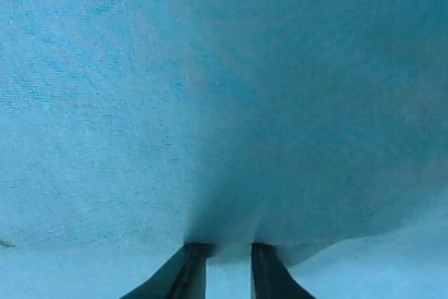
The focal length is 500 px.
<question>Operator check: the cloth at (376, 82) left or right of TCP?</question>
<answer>Right</answer>
